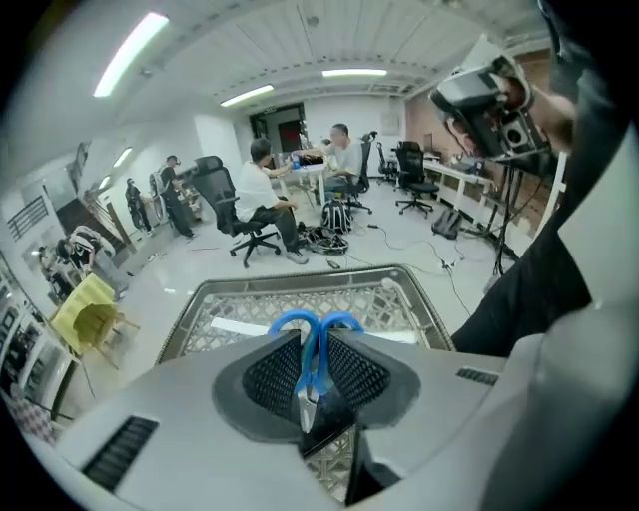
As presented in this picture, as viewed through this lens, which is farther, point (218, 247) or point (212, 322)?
point (218, 247)

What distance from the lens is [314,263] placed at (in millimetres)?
1442

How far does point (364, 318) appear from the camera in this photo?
292mm

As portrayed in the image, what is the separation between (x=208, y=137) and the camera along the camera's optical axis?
2.299 metres

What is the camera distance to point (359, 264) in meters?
1.361

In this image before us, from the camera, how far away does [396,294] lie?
32.1cm

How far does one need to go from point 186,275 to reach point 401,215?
123.49 inches

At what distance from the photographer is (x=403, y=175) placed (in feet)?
6.251

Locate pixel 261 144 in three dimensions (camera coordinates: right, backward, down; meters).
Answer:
(-0.439, -1.001, -0.896)

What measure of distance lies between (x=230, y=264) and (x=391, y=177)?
14.979ft

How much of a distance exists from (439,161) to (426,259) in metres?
2.690

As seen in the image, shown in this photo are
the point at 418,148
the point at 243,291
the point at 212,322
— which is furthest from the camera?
the point at 418,148

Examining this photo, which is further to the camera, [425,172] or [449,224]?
[425,172]

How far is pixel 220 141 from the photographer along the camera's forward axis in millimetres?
2657

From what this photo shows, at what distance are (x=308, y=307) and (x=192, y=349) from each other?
29.0 centimetres

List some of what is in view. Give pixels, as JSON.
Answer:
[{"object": "blue-handled scissors", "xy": [295, 320]}]

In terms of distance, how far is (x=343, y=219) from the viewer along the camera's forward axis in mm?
1686

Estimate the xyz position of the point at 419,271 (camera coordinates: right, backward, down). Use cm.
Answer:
(94.4, -120.8, 14.7)
